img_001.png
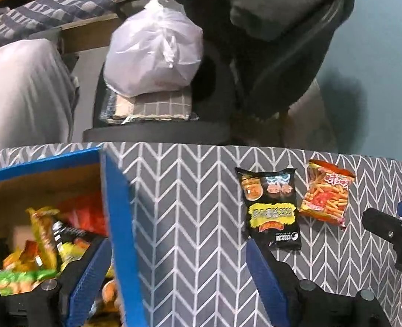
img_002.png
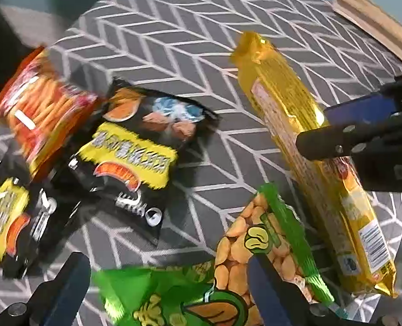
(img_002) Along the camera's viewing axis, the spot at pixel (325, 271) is 17.8 cm out.
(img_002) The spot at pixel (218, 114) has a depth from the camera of 21.1 cm.
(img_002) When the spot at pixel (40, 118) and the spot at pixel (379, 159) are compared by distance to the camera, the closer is the spot at pixel (379, 159).
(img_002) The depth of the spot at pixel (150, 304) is 13.6 cm.
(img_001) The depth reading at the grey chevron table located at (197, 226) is 27.9 cm.
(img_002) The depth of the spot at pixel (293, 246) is 13.2 cm.
